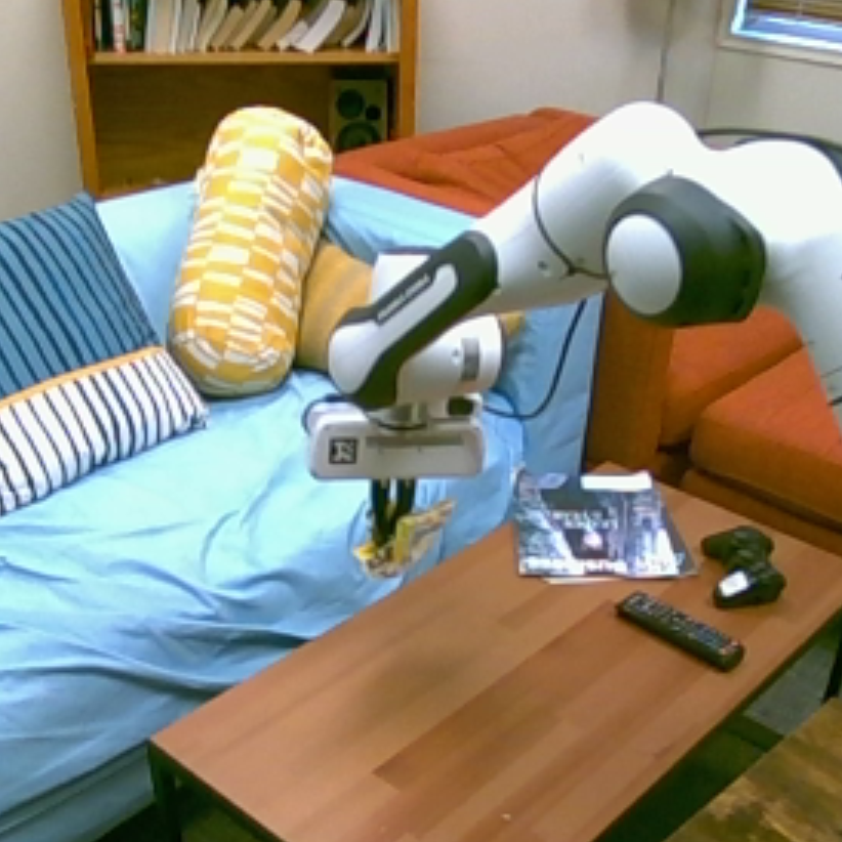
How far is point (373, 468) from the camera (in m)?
1.361
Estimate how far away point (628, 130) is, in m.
0.907
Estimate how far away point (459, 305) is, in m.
1.045
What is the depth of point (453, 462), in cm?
137.7
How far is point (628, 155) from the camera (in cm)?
90.3
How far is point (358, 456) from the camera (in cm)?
134.9
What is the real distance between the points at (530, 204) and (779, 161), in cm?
21.6
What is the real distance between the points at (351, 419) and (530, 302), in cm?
33.8
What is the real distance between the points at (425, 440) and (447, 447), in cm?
2.6
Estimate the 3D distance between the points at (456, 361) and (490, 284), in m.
0.168
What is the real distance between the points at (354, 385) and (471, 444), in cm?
23.9
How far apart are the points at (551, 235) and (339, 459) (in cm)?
43.7
